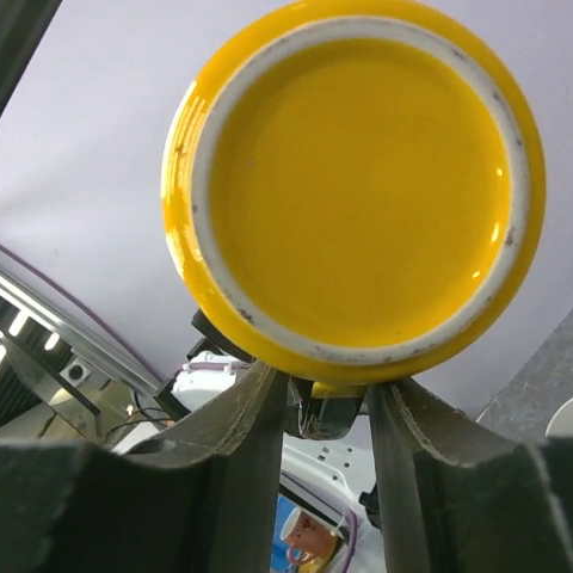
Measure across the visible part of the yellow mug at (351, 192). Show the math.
True span ≈ 8.2 cm
Opposite edges: (162, 192), (543, 192)
Span in pixels = 543 − 162 = 381 px
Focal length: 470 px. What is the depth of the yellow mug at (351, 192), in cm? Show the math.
Depth = focal length × true span ÷ span in pixels = 470 × 8.2 ÷ 381 = 10.1 cm
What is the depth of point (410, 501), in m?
0.063
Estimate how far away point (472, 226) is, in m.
0.103
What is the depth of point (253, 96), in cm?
9.5
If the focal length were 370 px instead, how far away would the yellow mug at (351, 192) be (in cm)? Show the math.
Depth = focal length × true span ÷ span in pixels = 370 × 8.2 ÷ 381 = 8.0 cm
